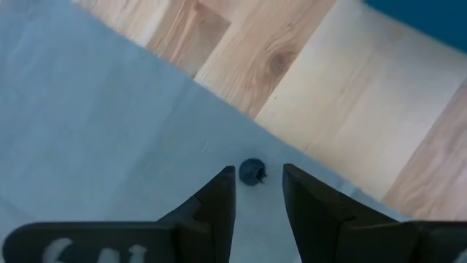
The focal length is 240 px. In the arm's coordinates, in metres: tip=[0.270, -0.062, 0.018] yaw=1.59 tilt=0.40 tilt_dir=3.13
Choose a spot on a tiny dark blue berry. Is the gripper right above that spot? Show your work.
Tiny dark blue berry: pixel (253, 173)
Going straight down, the gripper lands at: (253, 169)
Gap right in the picture ≈ 0.000 m
Gap up in the picture ≈ -0.003 m
Picture right, in the arm's axes = (cos(yaw), sin(yaw)) = (cos(1.59), sin(1.59)) = (-0.019, 1.000)
Picture up, in the arm's axes = (-sin(yaw), cos(yaw)) = (-1.000, -0.019)
Move = gap right · picture right + gap up · picture up = 0.000 · (-0.019, 1.000) + (-0.003) · (-1.000, -0.019) = (0.003, 0.000) m
Target = tip + move = (0.270, -0.062) + (0.003, 0.000) = (0.273, -0.062) m
Length of the move = √(0.003² + 0.000²) = 0.003 m
Lined up (within 0.02 m)? 0.003 < 0.02, so yes
